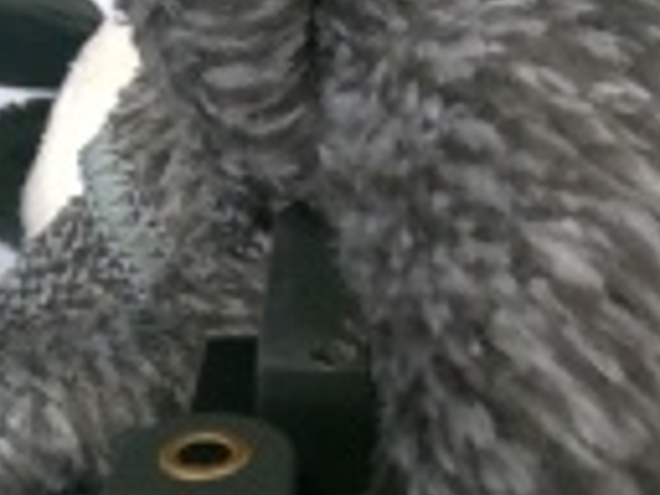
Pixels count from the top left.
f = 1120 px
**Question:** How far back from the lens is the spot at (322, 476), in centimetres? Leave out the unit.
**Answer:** 8.2

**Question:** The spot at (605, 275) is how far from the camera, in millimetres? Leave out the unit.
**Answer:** 72

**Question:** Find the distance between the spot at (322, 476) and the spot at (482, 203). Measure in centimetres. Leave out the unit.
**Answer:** 2.4

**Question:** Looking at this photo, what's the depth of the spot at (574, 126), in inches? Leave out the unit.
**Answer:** 2.9

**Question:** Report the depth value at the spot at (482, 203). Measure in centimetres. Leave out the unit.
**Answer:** 7.4

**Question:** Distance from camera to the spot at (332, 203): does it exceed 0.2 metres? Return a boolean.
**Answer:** false

